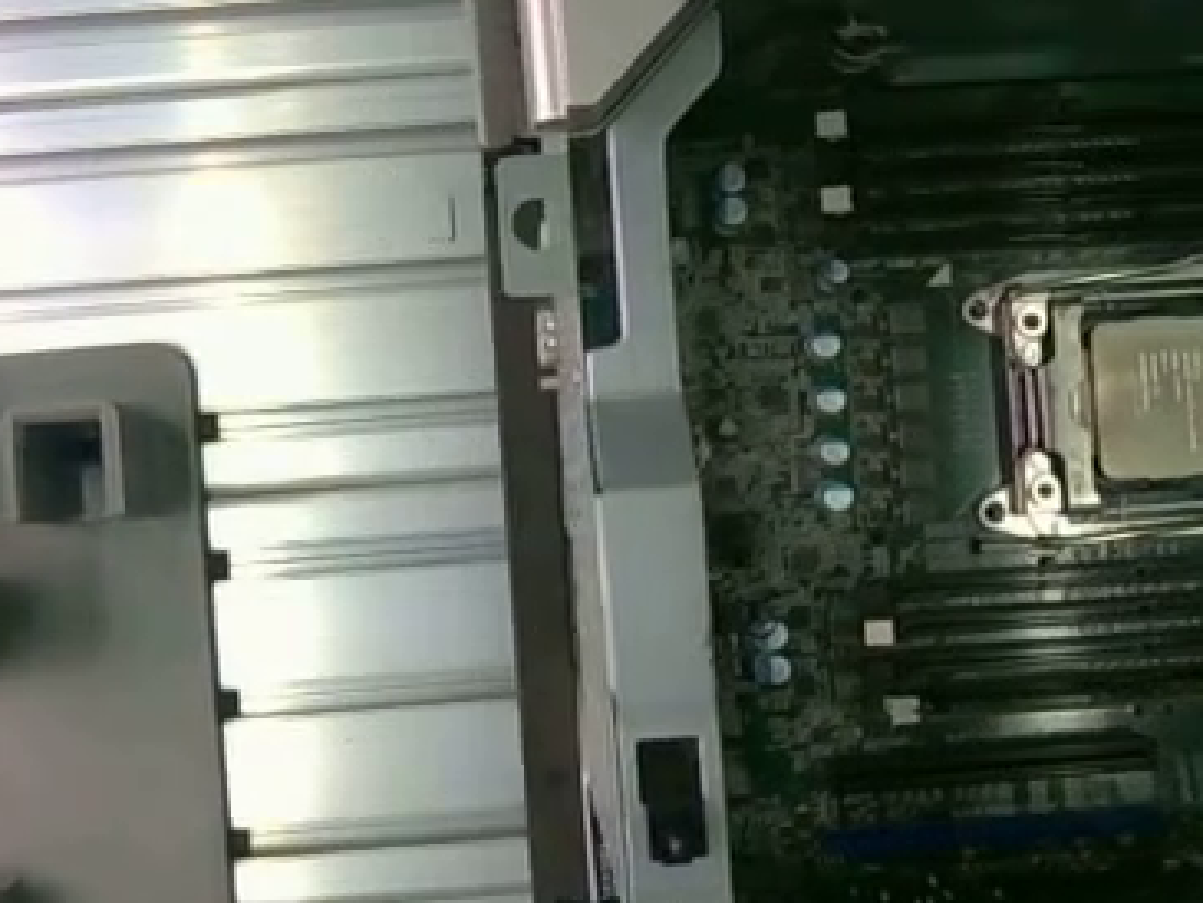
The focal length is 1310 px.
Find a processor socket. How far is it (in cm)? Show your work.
Location: (1155, 380)
Endpoints: (1141, 267), (1162, 533)
Apparent size = √((1162 − 1141)² + (533 − 267)²) = 267 px
Real size ≈ 7.4 cm
Depth = focal length × real size / apparent size = 1310 × 7.4 / 267 = 36.3 cm
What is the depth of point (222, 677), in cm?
37.1
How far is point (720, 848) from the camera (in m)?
0.205
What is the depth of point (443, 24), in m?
0.380
